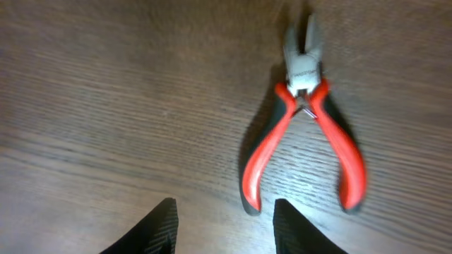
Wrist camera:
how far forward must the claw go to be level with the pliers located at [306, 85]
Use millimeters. Around 31 millimeters to go.
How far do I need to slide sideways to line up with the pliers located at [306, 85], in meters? 0.038 meters to the right.
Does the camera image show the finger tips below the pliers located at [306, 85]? Yes.
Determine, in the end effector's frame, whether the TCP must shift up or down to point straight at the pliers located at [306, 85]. It's up.
